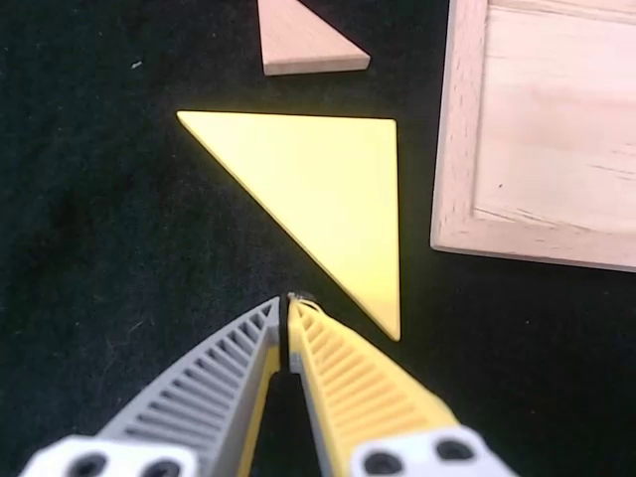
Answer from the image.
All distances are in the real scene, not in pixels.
> Determine the distance from point (576,285) to point (119,390). A rough figure will do. Say it as you would aloud.
one hundred forty-two millimetres
> How far off is the yellow triangle at (318,199) from whoever took this picture? A rough figure will do. Say it as you would aloud.
one hundred forty-one millimetres
> Estimate the camera's range to point (119,390). A rough figure will do. Say it as you would aloud.
one hundred thirty-five millimetres
> Taking 110 millimetres as the threshold, is the small wooden triangle at (303,45) beyond it from the camera? Write 1 for yes and 0 for no.
1
> What's the distance from my viewpoint to point (25,77)? A rough figure will do. Say it as you would aloud.
one hundred forty-six millimetres
> How far away does point (541,195) sit from the point where this was shot? A rough figure will do. Say it as you would aloud.
one hundred forty-three millimetres
> Find the real distance, not the image one, between the yellow triangle at (318,199) and the small wooden triangle at (303,45). A rough figure will do. Say it as you would aloud.
fifty-one millimetres
